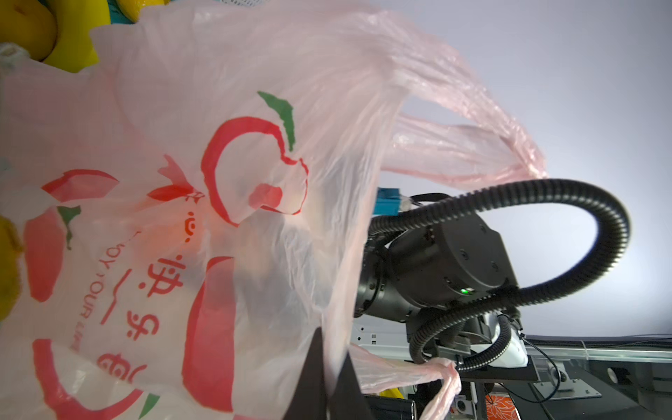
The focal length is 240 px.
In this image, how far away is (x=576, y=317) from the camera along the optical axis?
61.9cm

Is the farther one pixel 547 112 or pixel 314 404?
pixel 547 112

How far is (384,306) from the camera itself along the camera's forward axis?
0.200m

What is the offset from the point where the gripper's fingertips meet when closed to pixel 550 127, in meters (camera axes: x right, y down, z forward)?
(0.511, -0.224, 0.452)

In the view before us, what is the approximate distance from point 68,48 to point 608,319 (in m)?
1.107

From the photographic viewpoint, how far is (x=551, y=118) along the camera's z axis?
0.542 meters

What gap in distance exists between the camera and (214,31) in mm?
102

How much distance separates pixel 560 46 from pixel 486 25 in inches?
6.18

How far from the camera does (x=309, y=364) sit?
7.3 centimetres

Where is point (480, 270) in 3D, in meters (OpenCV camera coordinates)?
(0.099, 0.039, 0.156)

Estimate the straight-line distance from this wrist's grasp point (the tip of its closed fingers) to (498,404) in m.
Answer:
0.865

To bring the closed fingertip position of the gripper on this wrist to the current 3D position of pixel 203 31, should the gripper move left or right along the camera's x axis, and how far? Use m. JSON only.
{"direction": "left", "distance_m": 0.055}

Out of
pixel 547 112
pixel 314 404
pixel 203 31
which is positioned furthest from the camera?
pixel 547 112

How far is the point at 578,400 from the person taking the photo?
1.895ft

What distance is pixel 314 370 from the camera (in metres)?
0.071

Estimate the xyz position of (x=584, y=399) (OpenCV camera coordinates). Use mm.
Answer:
(622, 438, 576)

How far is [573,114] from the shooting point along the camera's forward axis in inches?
20.72

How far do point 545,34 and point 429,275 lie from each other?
0.661 metres

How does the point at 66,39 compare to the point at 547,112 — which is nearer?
the point at 66,39

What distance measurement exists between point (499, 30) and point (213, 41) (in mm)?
691

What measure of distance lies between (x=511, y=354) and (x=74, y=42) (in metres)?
0.601

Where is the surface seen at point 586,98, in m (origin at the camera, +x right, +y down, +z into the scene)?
(0.558, -0.222, 0.513)

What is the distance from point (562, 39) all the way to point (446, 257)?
0.663 meters

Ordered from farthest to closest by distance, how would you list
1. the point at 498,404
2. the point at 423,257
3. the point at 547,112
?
the point at 498,404, the point at 547,112, the point at 423,257

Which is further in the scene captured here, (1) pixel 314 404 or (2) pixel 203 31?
(2) pixel 203 31

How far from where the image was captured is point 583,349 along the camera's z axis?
61.3 cm

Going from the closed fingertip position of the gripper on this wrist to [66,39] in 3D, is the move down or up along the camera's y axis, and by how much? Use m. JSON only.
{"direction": "up", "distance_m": 0.203}
